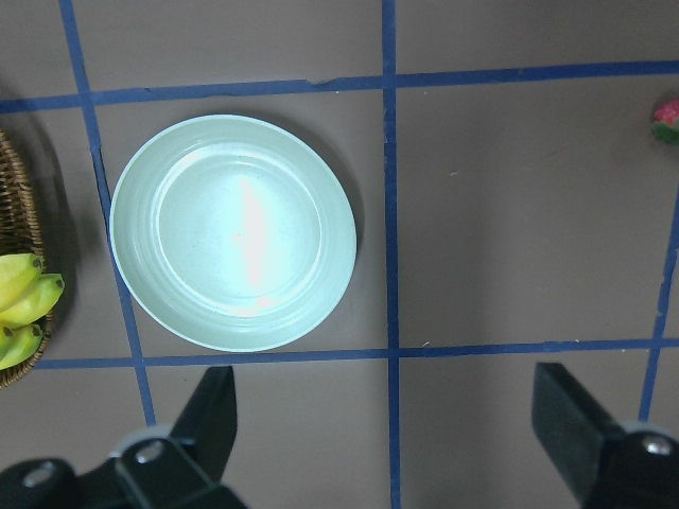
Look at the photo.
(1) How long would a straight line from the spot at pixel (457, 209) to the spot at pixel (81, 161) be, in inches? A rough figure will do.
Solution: 12
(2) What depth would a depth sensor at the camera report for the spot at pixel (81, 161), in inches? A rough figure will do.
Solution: 16
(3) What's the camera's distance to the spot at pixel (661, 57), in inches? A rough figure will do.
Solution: 15
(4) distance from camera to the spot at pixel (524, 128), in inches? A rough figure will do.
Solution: 15
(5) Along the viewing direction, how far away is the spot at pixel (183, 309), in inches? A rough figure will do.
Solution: 17
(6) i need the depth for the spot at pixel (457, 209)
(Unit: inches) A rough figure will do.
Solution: 16
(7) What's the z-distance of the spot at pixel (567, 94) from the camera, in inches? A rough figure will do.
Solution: 15
